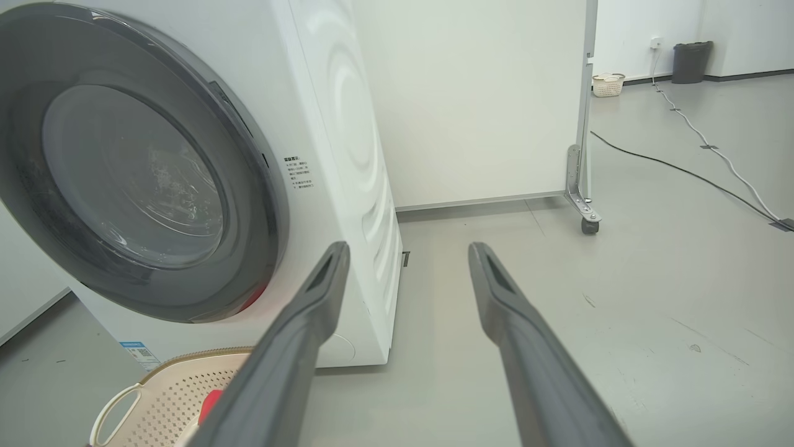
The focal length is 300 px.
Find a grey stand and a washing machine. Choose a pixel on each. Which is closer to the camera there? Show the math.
Grey stand: at (591, 218), depth ≈ 77.3 cm
Washing machine: at (194, 168), depth ≈ 40.2 cm
Compare the depths: 40.2 < 77.3
Closer: washing machine
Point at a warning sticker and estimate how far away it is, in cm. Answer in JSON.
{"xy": [133, 346], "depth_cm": 60.9}
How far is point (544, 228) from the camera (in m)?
0.869
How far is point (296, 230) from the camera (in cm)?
42.3
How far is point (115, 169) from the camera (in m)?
0.430
